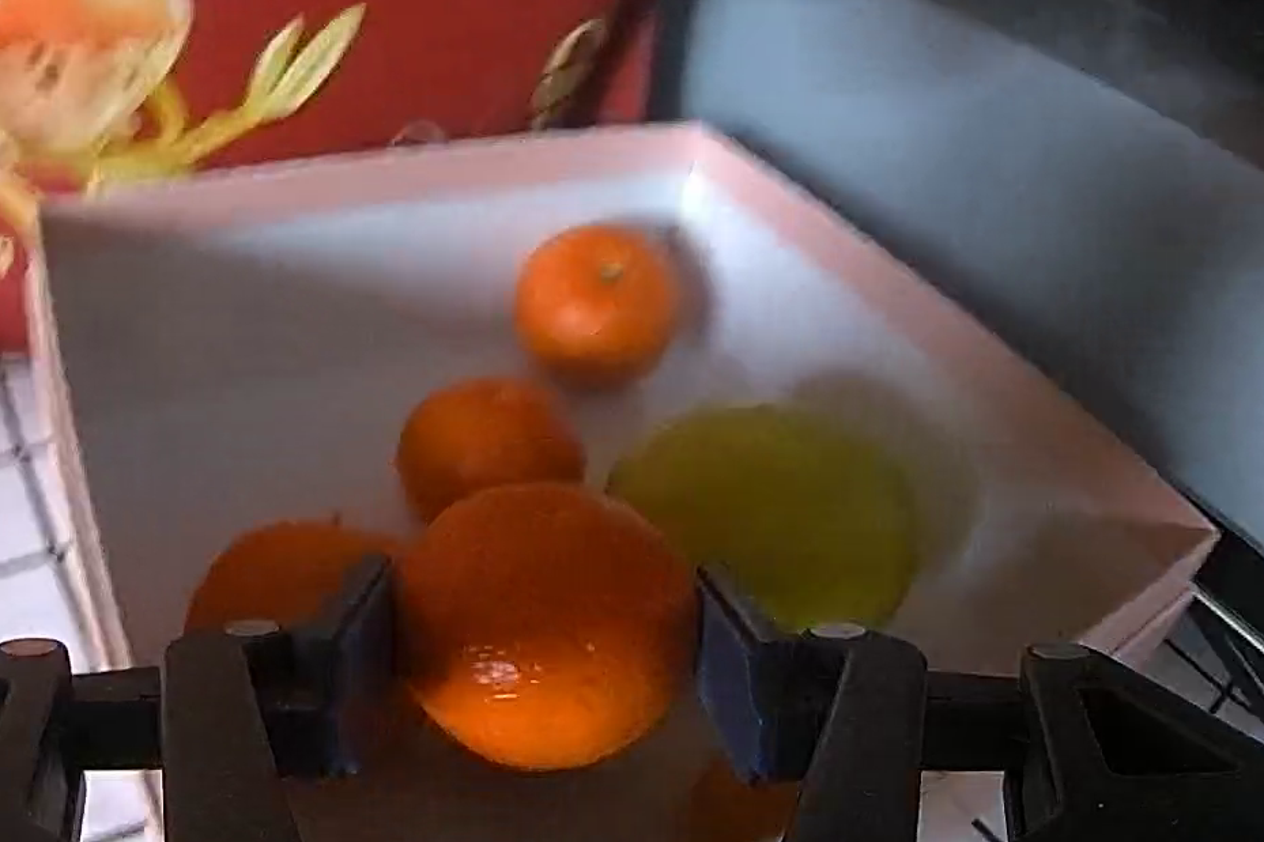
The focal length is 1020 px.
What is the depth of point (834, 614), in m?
0.185
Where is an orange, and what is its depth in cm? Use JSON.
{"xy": [547, 611], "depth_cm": 12.5}
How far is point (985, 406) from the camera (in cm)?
22.8
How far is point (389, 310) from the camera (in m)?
0.279
